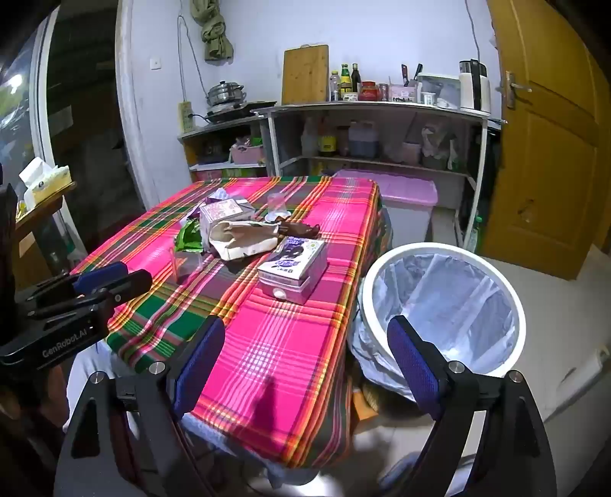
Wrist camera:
distance camera pixel (x=414, y=257)
Use meters. Round it. 0.35 meters
Of pixel (x=378, y=338) and pixel (x=178, y=293), which has the smaller depth? pixel (x=378, y=338)
depth from camera for pixel (x=176, y=102)
Use meters. Round it. 1.15 meters
So is pixel (x=316, y=140) further from the camera than 2 meters, would you say? Return a boolean. false
how far is it pixel (x=306, y=408) to pixel (x=316, y=140)
Use meters. Round it. 1.39 meters
Distance of pixel (x=306, y=408) from the lens? Use meters. Round it. 0.15 meters
